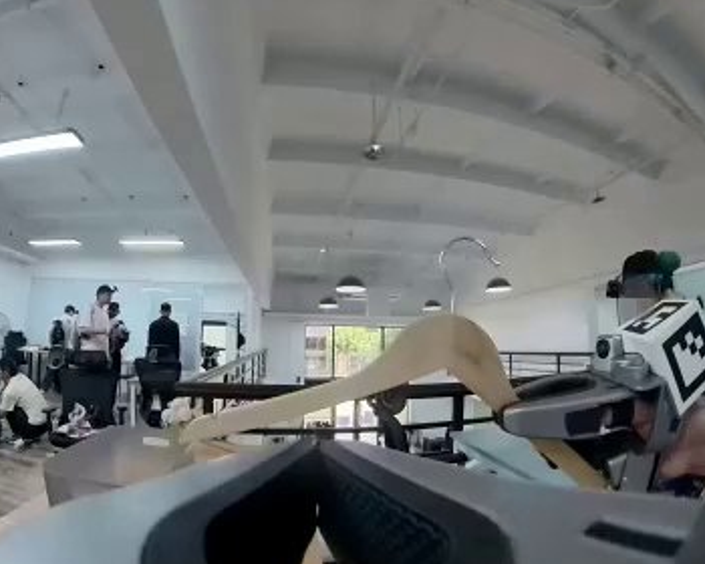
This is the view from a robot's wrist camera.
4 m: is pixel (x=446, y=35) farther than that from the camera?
no

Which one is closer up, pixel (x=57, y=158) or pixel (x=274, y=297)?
pixel (x=57, y=158)

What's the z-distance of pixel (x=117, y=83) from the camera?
2.11 m

